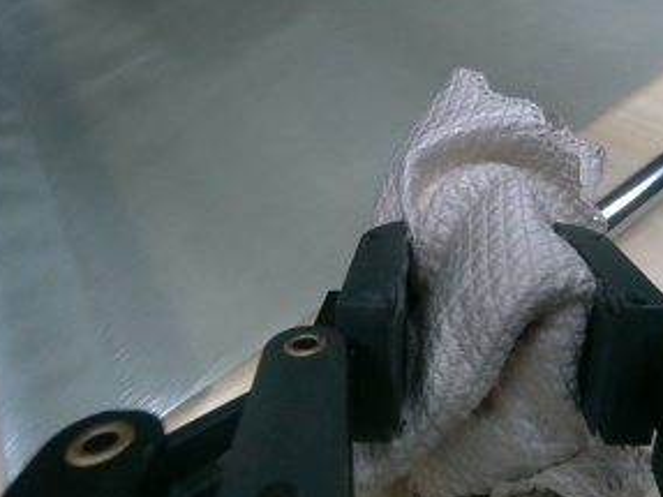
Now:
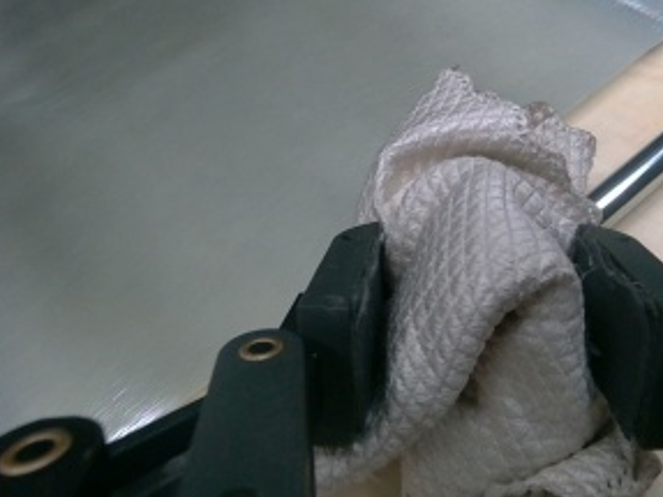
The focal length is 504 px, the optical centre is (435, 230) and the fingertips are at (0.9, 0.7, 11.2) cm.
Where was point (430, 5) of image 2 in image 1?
out of view
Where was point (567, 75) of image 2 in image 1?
[649, 44]
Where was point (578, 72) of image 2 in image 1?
[660, 42]
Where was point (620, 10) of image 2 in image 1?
out of view
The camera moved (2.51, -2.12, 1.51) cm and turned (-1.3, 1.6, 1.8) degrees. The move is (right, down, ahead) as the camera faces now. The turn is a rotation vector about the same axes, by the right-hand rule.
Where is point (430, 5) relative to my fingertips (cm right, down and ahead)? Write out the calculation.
Match in image 1: out of view, so can't triangulate
Depth ≈ 18.5 cm
Right of the camera = (x − centre x) × depth / focal length = (430 − 435) × 18.5 / 504 = -0.2 cm
Down from the camera = (y − centre y) × depth / focal length = (5 − 230) × 18.5 / 504 = -8.3 cm
From the fingertips = (right, down, depth) − fingertips = (-0.2, -8.3, 18.5) − (0.9, 0.7, 11.2) = (-1.1, -9.0, 7.3) cm
Between the fingers? no
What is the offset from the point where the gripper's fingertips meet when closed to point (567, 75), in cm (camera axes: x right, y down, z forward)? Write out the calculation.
Match in image 1: (649, 44)
Lens distortion: small
Without the rotation = (649, 44) rotated by (1.3, -1.6, -1.8) degrees = (628, 27)
Disparity in x = 628 − 567 = 61 px
Pixels from centre = 628 − 435 = 193 px
Depth = (focal length × move right − pixels from centre × move ahead) / disparity = (504 × 2.51 − 193 × 1.51) / 61 = (1265.04 − 291.43) / 61 = 973.61 / 61 = 16.0 cm
Right of the camera = (x − centre x) × depth / focal length = (567 − 435) × 16.0 / 504 = 4.2 cm
Down from the camera = (y − centre y) × depth / focal length = (75 − 230) × 16.0 / 504 = -4.9 cm
From the fingertips = (right, down, depth) − fingertips = (4.2, -4.9, 16.0) − (0.9, 0.7, 11.2) = (3.3, -5.6, 4.8) cm
Between the fingers? no
